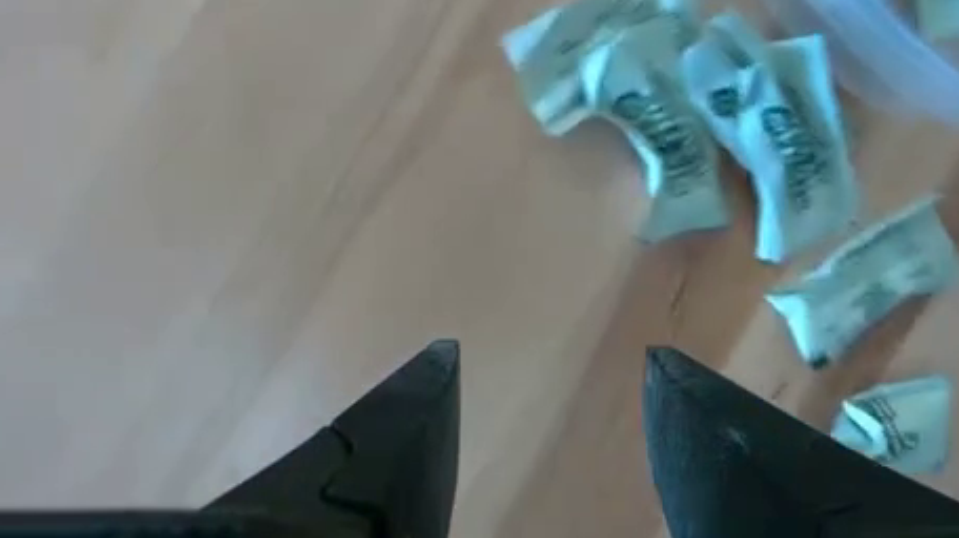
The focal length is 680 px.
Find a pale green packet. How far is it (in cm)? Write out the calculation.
Pixel: (631, 80)
Endpoints: (628, 29), (677, 233)
Span in pixels = √((677 − 628)² + (233 − 29)²) = 210 px
True span ≈ 5.9 cm
Distance = focal length × true span ÷ span in pixels = 680 × 5.9 ÷ 210 = 19.1 cm
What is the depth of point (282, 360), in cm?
19.1
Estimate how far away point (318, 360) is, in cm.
19.2
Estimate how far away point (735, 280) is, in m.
0.200
